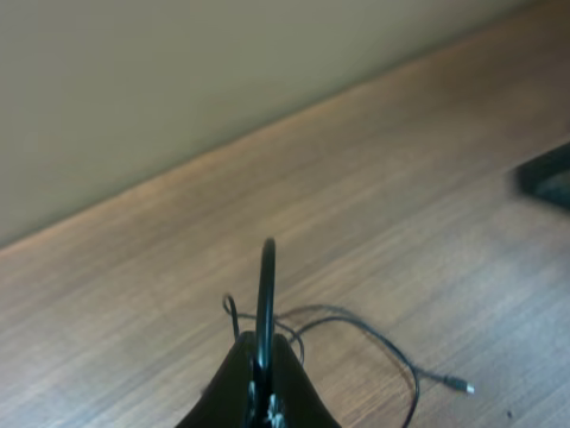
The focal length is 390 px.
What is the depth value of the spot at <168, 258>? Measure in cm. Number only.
46.6
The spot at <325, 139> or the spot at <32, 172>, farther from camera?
spot at <325, 139>
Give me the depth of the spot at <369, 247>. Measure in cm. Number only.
48.1
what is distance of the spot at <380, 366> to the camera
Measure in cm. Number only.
41.0
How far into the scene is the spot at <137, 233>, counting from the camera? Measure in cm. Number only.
48.2
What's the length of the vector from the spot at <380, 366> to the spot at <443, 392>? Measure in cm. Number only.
6.6
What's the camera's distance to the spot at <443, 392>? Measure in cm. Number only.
39.8
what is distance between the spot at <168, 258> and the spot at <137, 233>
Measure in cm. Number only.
5.6
